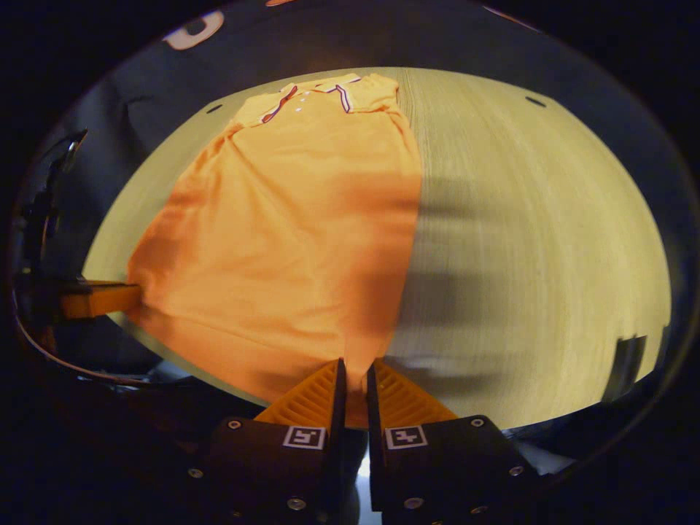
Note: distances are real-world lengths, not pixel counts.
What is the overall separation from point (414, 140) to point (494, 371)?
0.246m

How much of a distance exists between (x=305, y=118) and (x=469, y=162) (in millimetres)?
218

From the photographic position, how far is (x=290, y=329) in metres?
0.146

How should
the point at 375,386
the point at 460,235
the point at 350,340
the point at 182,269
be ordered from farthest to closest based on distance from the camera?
the point at 182,269 > the point at 460,235 > the point at 350,340 > the point at 375,386

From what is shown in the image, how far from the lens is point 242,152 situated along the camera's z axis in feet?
0.775

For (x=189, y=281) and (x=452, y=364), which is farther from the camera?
(x=189, y=281)

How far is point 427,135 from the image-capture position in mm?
219

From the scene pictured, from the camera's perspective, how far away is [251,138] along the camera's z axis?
0.819ft

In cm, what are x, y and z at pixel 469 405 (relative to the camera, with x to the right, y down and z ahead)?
(7.7, 10.4, 11.0)

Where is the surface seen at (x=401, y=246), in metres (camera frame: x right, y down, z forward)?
(0.036, -0.013, 0.161)

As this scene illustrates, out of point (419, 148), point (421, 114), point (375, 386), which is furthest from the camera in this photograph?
point (421, 114)

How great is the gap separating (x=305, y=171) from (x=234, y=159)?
0.112 meters

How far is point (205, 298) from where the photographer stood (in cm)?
16.5

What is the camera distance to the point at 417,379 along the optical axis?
0.125 m

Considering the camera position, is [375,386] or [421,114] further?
[421,114]

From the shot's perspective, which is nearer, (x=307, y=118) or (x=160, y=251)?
(x=160, y=251)

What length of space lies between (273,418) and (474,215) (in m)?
0.200

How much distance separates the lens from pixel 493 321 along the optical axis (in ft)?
0.427

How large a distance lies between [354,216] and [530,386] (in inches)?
7.75

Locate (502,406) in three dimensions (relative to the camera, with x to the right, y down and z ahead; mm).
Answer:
(104, 110, 103)

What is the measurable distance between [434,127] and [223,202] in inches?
10.20

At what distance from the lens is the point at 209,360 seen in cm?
14.7

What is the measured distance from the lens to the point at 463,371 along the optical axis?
12.1cm
